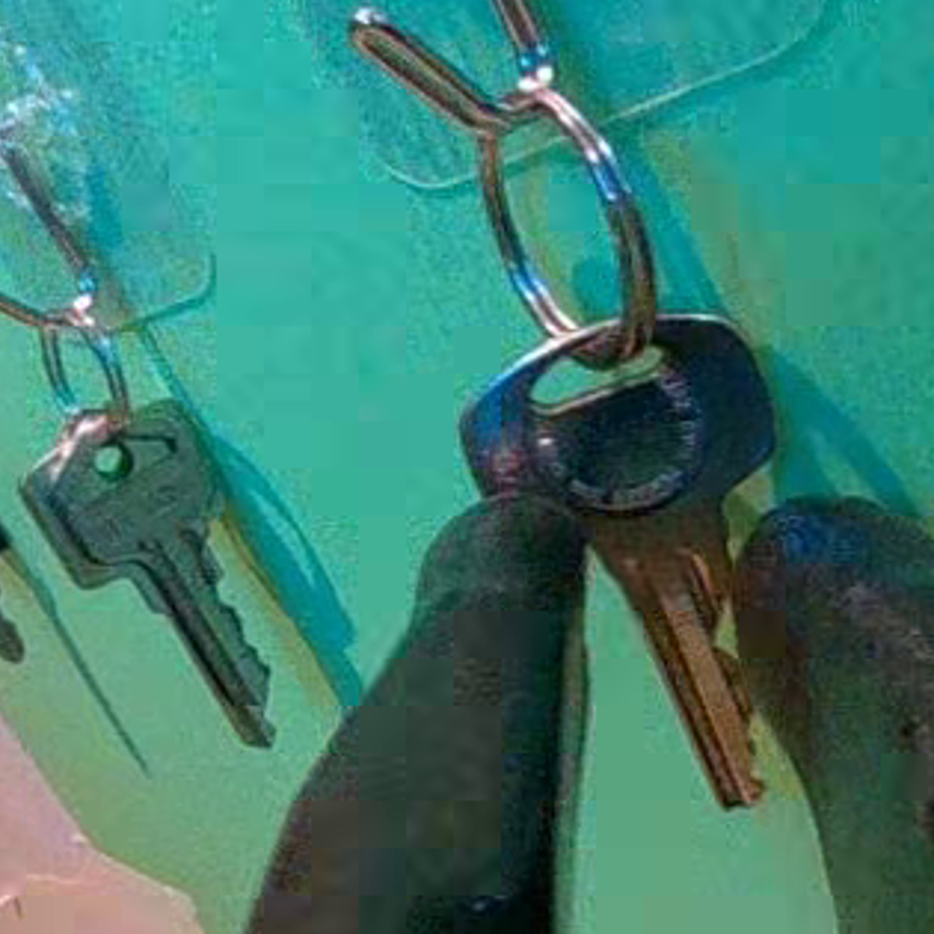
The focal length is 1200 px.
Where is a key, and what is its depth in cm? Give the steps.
Pixel: (126, 499)
Edges: (87, 416), (250, 743)
Apparent size = √((250 − 87)² + (743 − 416)²) = 365 px
Physical size ≈ 5.3 cm
Distance = focal length × physical size / apparent size = 1200 × 5.3 / 365 = 17.4 cm
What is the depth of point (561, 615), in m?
0.088
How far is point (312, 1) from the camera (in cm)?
11.0
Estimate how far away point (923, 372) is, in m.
0.093
